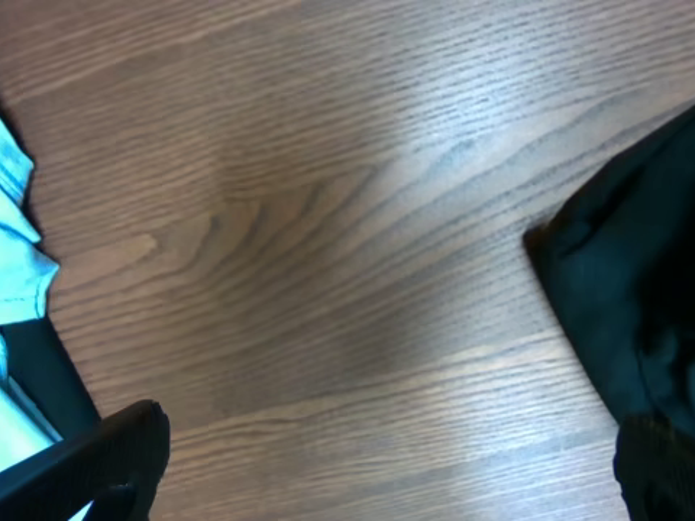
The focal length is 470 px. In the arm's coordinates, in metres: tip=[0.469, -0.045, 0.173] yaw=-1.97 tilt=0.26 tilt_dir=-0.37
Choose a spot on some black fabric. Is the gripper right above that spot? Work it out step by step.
Black fabric: at (694, 253)
Spot straight below the gripper: (396, 260)
Offset right in the image ≈ 0.170 m
Offset up in the image ≈ 0.007 m
Image right, in the arm's axes = (cos(yaw), sin(yaw)) = (cos(-1.97), sin(-1.97)) = (-0.389, -0.921)
Image up, in the arm's axes = (-sin(yaw), cos(yaw)) = (0.921, -0.389)
Move = offset right × image right + offset up × image up = 0.170 × (-0.389, -0.921) + 0.007 × (0.921, -0.389) = (-0.060, -0.159) m
Goal = tip + move = (0.469, -0.045) + (-0.060, -0.159) = (0.409, -0.204) m
Distance to move = √((-0.060)² + (-0.159)²) = 0.170 m
Lined up (within 0.02 m)? 0.170 ≥ 0.02, so no
